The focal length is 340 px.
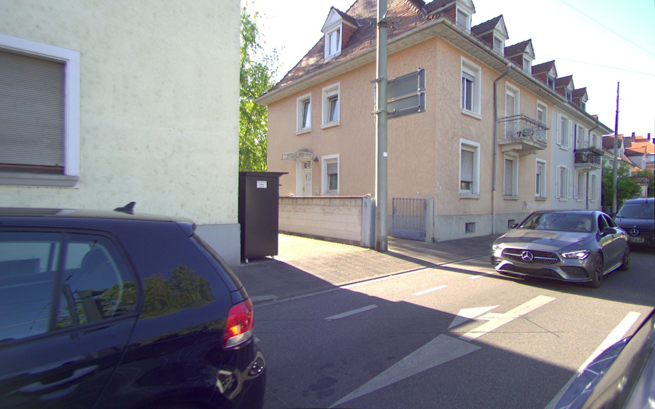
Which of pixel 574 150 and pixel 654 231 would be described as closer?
pixel 654 231

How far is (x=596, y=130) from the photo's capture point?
87.0ft

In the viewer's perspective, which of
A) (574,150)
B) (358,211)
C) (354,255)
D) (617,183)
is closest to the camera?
(354,255)

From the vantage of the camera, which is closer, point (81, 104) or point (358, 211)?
point (81, 104)

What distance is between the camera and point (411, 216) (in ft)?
41.6

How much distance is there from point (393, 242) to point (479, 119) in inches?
274

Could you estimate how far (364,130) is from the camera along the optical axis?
48.4ft

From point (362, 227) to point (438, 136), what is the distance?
469 centimetres

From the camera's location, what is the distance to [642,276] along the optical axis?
7.03 m

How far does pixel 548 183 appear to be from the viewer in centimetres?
1965

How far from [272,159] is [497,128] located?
1215cm

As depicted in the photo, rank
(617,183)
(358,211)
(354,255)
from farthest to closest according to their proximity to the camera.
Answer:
(617,183) > (358,211) > (354,255)

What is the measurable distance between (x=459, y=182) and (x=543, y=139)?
6.89m

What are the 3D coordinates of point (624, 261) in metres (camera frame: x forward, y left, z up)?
(7.45, -6.62, -1.28)

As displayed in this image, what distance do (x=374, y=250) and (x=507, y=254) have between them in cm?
347

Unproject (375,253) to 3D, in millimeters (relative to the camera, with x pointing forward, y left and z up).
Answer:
(9107, -1405, -1364)

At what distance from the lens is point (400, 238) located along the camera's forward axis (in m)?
12.4

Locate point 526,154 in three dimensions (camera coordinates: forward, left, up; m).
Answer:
(17.48, -10.51, 2.30)

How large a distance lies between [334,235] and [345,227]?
1.90ft

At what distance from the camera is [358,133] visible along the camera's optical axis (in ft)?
49.2

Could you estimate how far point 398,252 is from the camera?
9418mm

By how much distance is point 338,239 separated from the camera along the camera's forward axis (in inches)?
431

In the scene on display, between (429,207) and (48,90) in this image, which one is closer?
(48,90)
